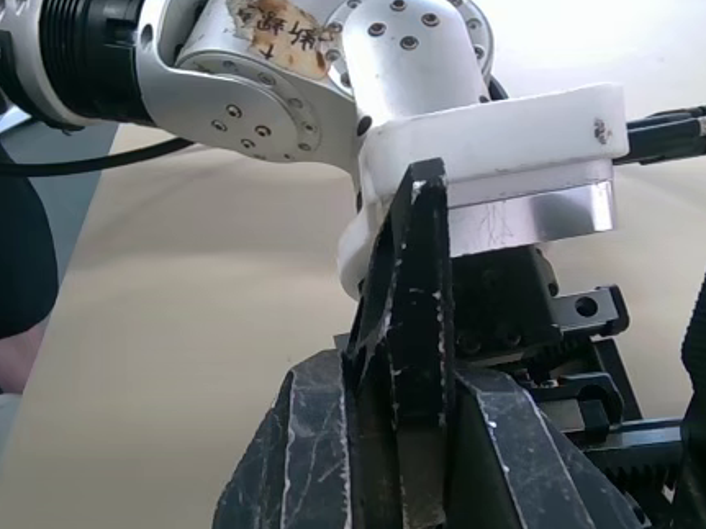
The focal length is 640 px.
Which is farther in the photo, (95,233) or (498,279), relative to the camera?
(95,233)

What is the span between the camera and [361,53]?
20.5 centimetres

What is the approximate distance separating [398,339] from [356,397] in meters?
0.011

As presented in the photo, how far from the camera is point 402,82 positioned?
197mm

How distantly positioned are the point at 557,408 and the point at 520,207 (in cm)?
4.0

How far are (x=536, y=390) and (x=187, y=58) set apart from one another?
0.530ft

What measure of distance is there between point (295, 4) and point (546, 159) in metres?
0.137

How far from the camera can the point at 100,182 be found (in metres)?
0.333

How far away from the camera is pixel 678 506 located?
107 millimetres

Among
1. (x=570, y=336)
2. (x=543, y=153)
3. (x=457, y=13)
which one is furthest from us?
(x=457, y=13)

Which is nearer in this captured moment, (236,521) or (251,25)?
(236,521)

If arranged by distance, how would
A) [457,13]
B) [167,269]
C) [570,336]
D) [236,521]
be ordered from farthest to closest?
[167,269] → [457,13] → [570,336] → [236,521]

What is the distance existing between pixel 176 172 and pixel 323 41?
0.470 feet

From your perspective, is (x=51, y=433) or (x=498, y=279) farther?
(x=51, y=433)

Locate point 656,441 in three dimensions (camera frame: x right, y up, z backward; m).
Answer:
(0.058, -0.034, -0.119)

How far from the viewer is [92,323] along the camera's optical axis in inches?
10.16

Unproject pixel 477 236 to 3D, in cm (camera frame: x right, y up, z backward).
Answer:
(2.2, 0.5, -11.5)

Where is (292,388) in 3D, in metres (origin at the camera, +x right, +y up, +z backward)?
(-0.007, -0.015, -0.077)

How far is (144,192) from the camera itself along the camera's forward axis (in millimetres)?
320

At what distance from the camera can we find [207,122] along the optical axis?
0.234 meters

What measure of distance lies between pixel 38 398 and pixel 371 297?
0.639 ft

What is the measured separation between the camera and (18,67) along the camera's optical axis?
0.768ft

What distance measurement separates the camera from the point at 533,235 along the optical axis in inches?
4.53
